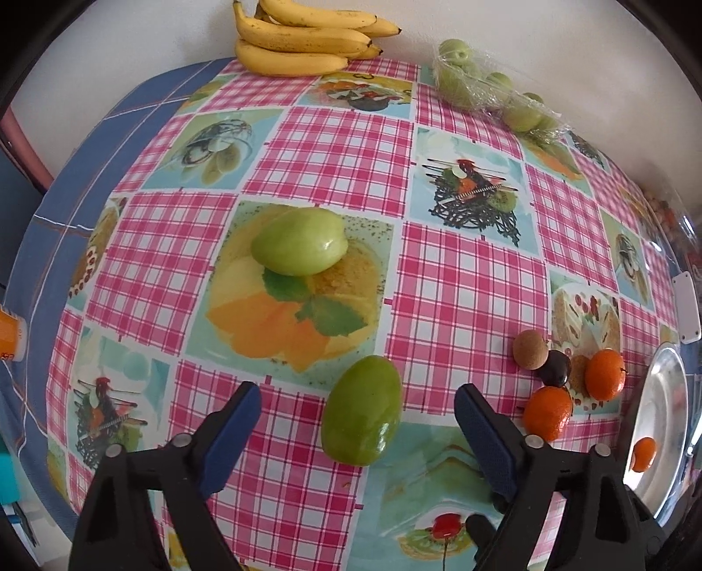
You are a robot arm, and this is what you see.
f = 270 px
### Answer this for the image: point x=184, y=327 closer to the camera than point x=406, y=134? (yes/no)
yes

